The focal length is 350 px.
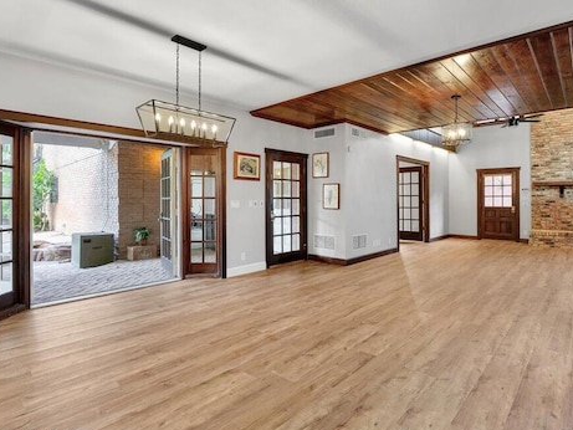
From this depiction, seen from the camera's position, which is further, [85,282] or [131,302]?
[85,282]

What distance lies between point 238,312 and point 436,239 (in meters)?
7.53

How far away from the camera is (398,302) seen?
4003 mm

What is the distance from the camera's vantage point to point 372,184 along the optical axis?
682 centimetres

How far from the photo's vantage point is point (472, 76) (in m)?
3.82

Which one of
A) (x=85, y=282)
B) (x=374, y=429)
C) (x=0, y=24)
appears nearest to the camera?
(x=374, y=429)

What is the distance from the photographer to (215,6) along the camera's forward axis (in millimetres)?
2585

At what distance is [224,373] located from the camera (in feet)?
8.21

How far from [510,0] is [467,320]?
280cm

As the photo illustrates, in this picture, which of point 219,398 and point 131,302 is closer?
point 219,398

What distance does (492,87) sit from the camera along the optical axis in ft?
13.7

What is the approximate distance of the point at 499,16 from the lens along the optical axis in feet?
8.49

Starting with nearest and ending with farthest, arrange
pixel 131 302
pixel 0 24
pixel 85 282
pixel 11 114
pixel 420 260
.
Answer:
pixel 0 24 → pixel 11 114 → pixel 131 302 → pixel 85 282 → pixel 420 260

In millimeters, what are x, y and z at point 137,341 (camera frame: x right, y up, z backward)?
(-1273, -1076, -3096)

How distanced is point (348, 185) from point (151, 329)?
13.3 ft

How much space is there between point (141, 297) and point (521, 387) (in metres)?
3.98

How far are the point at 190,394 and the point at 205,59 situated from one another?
121 inches

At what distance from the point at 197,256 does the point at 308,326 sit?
106 inches

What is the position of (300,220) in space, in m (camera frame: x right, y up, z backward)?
(0.28, -0.10, -6.70)

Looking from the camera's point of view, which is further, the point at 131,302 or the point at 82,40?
the point at 131,302

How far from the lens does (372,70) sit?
12.4 feet

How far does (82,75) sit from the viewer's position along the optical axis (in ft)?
13.1

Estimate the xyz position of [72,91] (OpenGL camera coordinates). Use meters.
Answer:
(-2.41, 1.41, -3.94)
